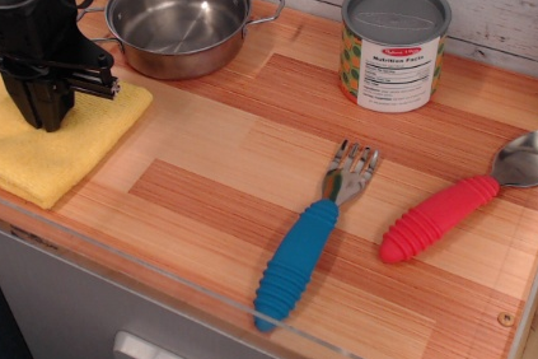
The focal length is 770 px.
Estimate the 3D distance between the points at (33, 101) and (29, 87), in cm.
1.2
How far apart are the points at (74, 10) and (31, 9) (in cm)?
5.1
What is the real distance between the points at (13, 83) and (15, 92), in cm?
0.8
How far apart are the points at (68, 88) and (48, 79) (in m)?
0.019
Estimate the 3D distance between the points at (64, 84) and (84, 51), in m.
0.030
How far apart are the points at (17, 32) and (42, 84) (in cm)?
3.8
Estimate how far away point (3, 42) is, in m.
0.438
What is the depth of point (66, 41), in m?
0.447
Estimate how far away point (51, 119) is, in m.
0.481
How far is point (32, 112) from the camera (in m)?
0.484
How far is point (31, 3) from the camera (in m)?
0.406
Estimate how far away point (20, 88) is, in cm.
46.4
